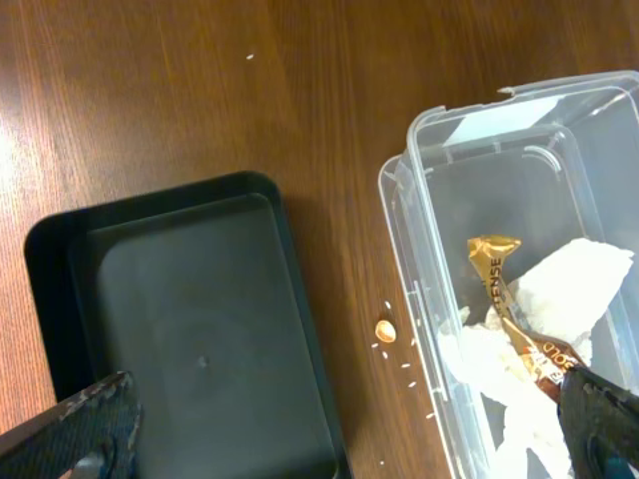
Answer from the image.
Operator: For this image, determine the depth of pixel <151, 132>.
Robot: 14.8 in
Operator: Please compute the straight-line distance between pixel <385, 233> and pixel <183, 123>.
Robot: 7.8 in
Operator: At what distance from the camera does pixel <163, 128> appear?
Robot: 14.9 in
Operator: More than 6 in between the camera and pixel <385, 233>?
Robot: yep
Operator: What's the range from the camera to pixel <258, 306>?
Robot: 14.3 in
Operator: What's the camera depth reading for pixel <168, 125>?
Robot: 14.9 in
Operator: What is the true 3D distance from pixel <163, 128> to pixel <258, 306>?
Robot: 6.8 in
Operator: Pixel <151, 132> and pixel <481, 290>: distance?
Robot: 12.5 in
